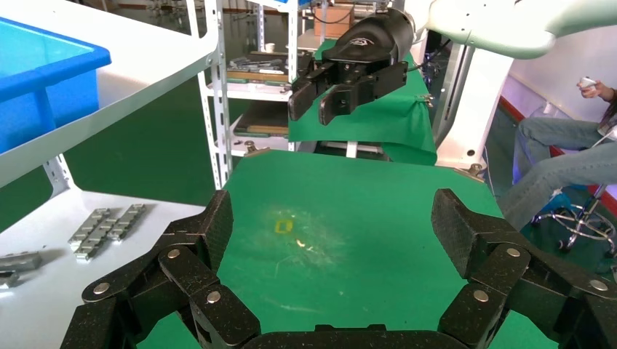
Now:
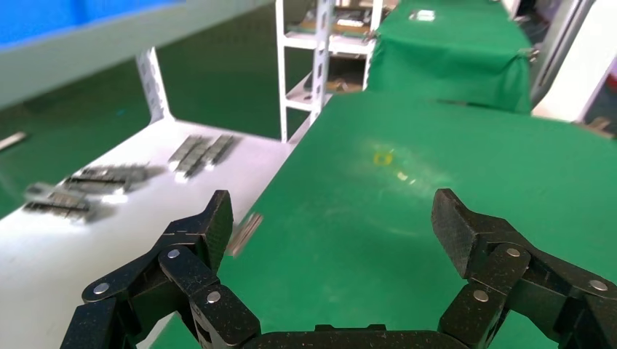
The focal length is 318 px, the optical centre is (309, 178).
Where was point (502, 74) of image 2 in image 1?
[407, 117]
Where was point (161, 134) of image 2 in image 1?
[62, 209]
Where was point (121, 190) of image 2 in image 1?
[6, 284]
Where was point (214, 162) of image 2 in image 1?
[122, 237]
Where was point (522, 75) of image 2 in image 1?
[424, 118]
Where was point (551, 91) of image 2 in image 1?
[452, 129]
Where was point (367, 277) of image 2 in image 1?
out of view
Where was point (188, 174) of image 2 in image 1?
[92, 254]
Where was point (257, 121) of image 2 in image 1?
[189, 167]
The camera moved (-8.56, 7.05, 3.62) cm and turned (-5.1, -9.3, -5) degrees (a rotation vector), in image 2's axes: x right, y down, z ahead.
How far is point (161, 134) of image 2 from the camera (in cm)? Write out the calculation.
Same point in image 1: (62, 209)
Lens distortion: small
Corrected for the turn = (62, 209) rotated by (5.1, 9.3, 5) degrees = (136, 162)
Shift in y = 162 - 134 = 28 px
Pixels from centre = 162 - 178 = -16 px
Depth = (focal length * move down - pixels from centre * move ahead) / shift = (318 * 7.05 - (-16) * 3.62) / 28 = (2241.9 - (-57.92)) / 28 = 2299.82 / 28 = 82.1 cm
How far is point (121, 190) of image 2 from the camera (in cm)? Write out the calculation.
Same point in image 1: (6, 284)
Lens distortion: small
Corrected for the turn = (6, 284) rotated by (5.1, 9.3, 5) degrees = (91, 222)
Shift in y = 222 - 190 = 32 px
Pixels from centre = 222 - 178 = 44 px
Depth = (focal length * move down - pixels from centre * move ahead) / shift = (318 * 7.05 - 44 * 3.62) / 32 = (2241.9 - 159.28) / 32 = 2082.62 / 32 = 65.1 cm
